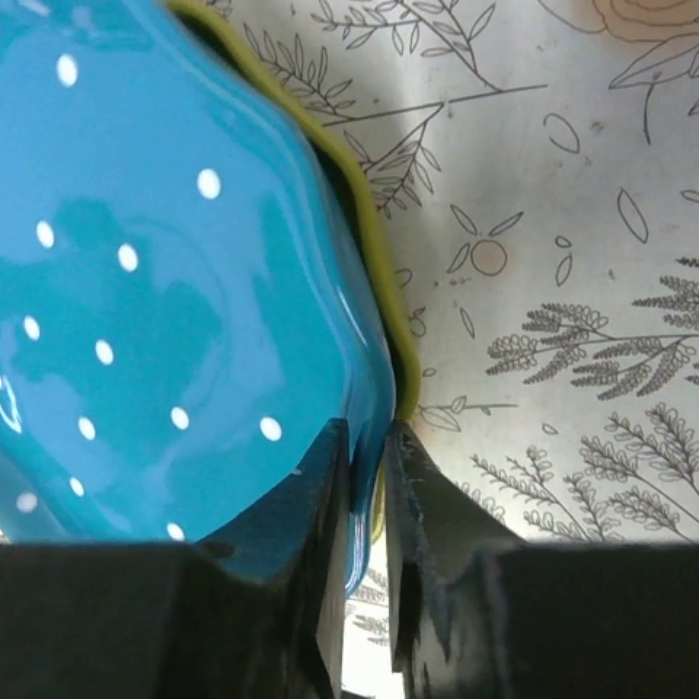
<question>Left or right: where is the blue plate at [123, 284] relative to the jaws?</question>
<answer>left</answer>
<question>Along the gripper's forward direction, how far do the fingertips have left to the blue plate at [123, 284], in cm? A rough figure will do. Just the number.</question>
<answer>5</answer>
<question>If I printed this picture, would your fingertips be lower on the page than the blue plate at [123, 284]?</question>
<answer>yes</answer>
